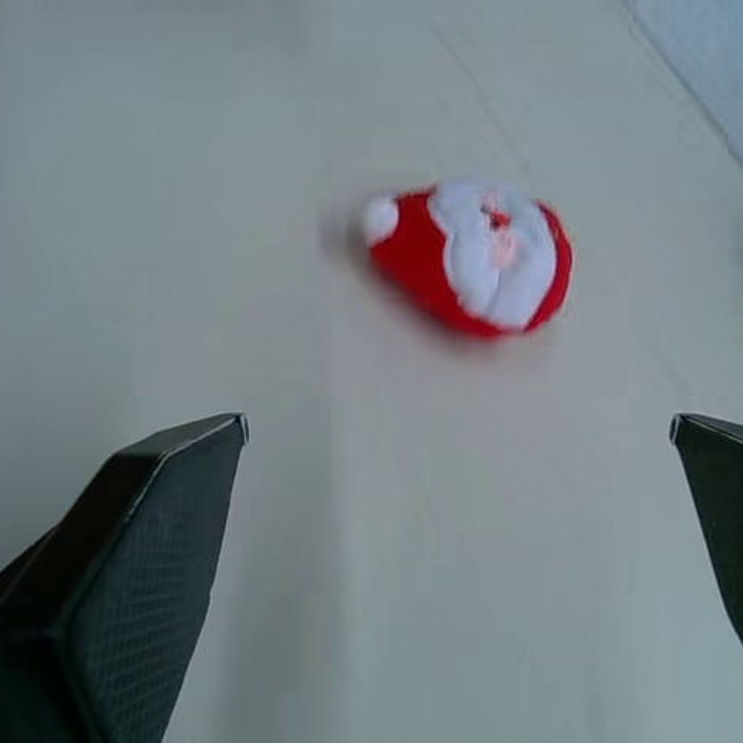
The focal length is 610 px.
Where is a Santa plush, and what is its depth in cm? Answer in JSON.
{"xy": [477, 251], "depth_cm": 21.6}
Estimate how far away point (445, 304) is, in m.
0.21
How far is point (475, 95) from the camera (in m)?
0.35
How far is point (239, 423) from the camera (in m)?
0.10
